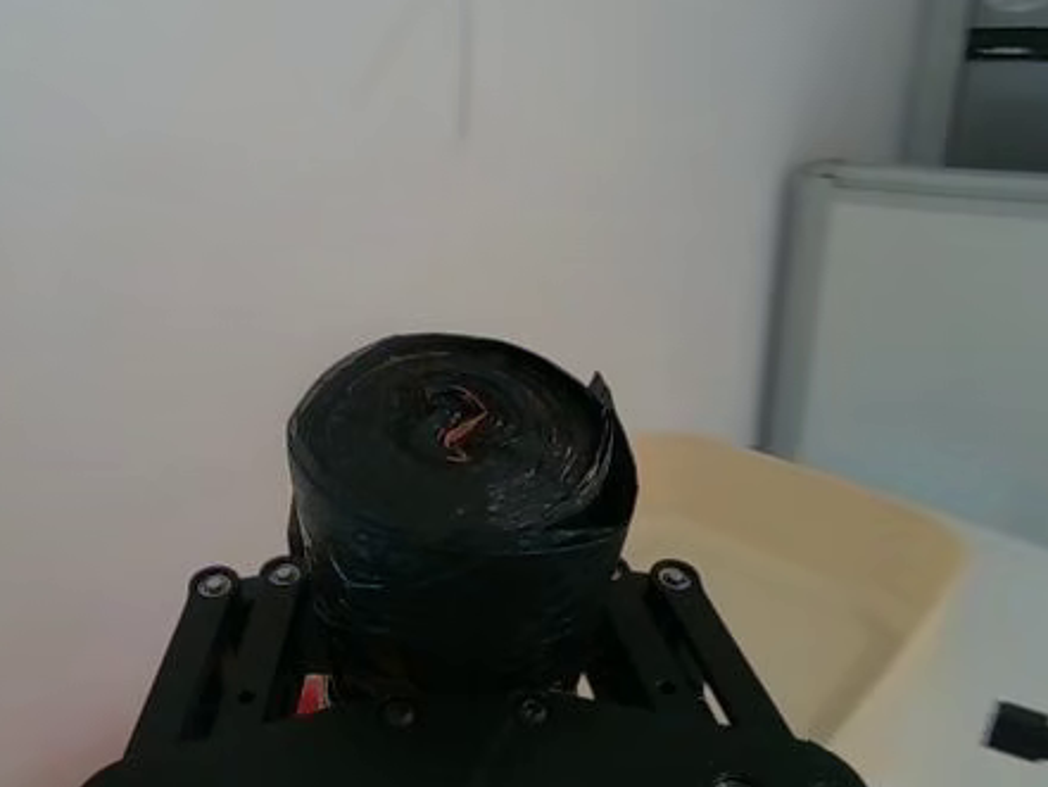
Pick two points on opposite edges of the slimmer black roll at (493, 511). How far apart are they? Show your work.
True size ≈ 5.0 cm
Opposite edges: (295, 517), (632, 508)
Size in pixels = sqrt((632 - 295)^2 + (517 - 508)^2) = 337 px
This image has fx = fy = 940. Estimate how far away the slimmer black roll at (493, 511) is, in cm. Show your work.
Depth = focal length * true size / size in pixels = 940 * 5.0 / 337 = 13.9 cm
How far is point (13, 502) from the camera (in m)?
0.42
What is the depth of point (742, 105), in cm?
73.3
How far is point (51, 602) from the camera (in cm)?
44.9
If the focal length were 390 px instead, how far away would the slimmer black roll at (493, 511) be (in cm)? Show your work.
Depth = focal length * true size / size in pixels = 390 * 5.0 / 337 = 5.8 cm
